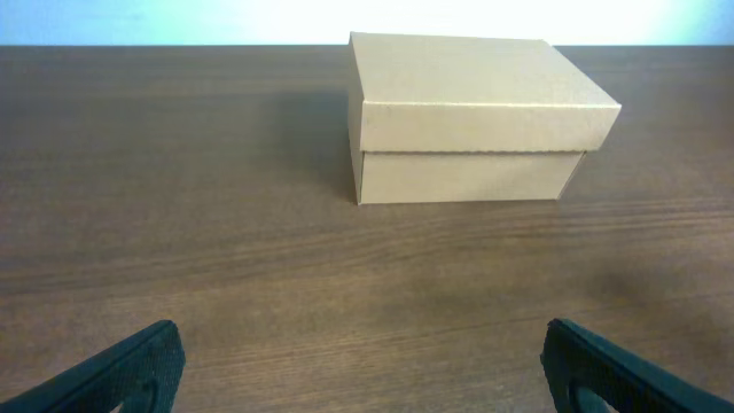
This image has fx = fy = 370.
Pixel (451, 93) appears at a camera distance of 27.2cm.
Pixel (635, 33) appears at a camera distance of 66.7cm.
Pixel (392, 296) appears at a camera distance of 26.6cm.
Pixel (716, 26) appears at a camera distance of 68.6cm.
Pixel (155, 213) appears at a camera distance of 30.4cm.
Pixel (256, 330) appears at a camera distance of 24.0cm.
